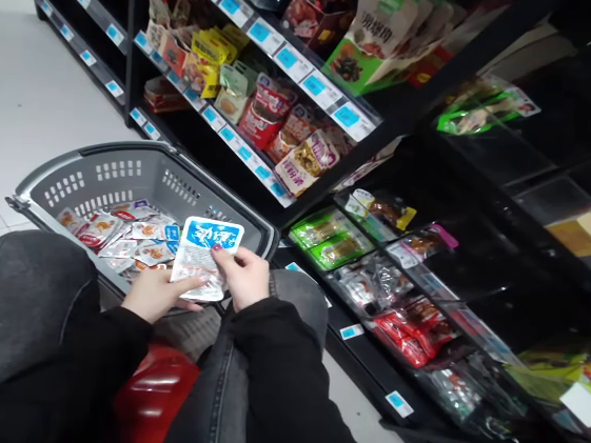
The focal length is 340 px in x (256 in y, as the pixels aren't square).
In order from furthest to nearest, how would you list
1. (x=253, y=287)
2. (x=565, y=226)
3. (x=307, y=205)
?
(x=307, y=205) → (x=565, y=226) → (x=253, y=287)

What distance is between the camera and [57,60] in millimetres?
1219

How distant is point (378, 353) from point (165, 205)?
0.835 metres

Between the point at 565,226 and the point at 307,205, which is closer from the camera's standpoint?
the point at 565,226

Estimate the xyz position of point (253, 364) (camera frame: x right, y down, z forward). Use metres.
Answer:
(-0.045, 0.200, 0.334)

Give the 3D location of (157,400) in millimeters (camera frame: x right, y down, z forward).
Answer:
(-183, 313, 395)

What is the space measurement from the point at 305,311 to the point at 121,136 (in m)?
1.157

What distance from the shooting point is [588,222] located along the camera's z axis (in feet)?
1.759

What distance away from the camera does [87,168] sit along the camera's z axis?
0.696 meters

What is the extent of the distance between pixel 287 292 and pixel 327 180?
362mm

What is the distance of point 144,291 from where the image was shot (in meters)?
0.329

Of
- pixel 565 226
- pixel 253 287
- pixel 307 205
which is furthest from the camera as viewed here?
pixel 307 205

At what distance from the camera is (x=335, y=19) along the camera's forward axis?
0.574 meters

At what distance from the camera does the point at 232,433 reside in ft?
0.999

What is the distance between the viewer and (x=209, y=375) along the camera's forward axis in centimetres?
36.4

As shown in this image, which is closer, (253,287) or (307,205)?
(253,287)

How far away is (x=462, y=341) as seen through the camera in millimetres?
980

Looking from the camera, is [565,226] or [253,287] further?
[565,226]

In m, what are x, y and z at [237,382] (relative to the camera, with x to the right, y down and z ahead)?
(-0.064, 0.235, 0.343)

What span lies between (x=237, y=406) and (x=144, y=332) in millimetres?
142

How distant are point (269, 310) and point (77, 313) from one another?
0.683 ft

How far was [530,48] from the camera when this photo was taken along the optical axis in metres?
0.614

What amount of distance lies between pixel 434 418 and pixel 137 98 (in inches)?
60.64
